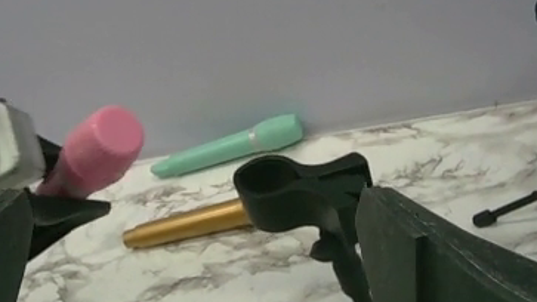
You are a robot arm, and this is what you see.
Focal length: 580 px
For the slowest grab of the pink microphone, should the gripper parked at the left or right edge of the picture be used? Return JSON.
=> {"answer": "right"}
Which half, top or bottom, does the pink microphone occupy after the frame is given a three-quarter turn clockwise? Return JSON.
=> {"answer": "bottom"}
